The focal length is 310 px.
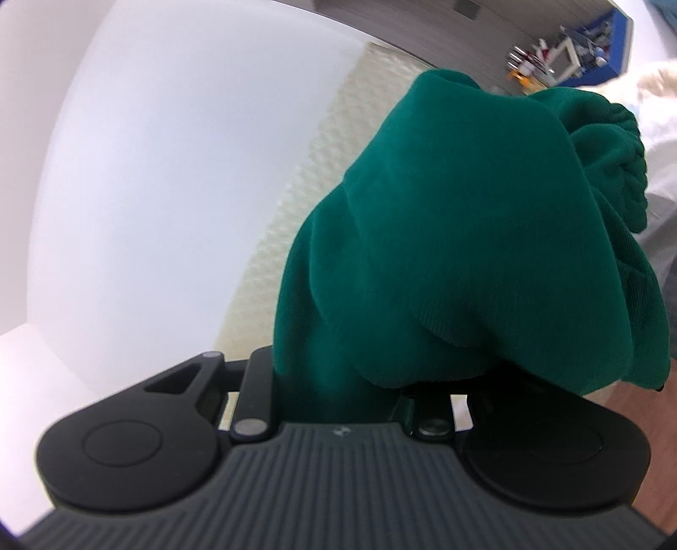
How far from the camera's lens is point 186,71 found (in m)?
1.01

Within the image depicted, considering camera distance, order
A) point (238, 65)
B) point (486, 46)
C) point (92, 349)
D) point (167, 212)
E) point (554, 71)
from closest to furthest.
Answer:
1. point (554, 71)
2. point (486, 46)
3. point (238, 65)
4. point (167, 212)
5. point (92, 349)

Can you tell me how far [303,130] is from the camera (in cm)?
103.9

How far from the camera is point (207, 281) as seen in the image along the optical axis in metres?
1.20

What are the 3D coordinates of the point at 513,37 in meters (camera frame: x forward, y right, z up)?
(0.828, 0.640, 0.848)

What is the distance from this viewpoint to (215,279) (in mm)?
1188

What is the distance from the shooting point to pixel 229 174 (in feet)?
3.62

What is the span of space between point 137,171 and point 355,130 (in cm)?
96.0

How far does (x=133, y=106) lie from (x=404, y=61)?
1.15 m

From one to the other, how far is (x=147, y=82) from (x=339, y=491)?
5.062ft

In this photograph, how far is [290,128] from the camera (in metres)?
1.04

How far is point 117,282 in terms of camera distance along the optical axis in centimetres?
124.2

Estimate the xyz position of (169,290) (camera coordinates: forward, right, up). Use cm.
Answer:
(122.8, -76.8, -12.6)

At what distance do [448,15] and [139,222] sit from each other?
1518mm

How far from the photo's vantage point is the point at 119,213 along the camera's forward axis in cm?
116.8

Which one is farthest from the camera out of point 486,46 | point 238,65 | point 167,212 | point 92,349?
point 92,349

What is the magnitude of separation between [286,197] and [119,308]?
1060 mm

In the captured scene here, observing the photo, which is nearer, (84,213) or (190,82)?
(190,82)

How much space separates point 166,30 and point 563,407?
5.326 ft

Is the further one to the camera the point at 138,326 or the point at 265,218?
the point at 138,326

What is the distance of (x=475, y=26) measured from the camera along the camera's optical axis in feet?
2.75

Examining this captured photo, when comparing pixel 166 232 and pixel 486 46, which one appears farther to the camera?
pixel 166 232

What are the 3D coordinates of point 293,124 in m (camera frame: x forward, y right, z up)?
(1.041, -0.182, 0.491)
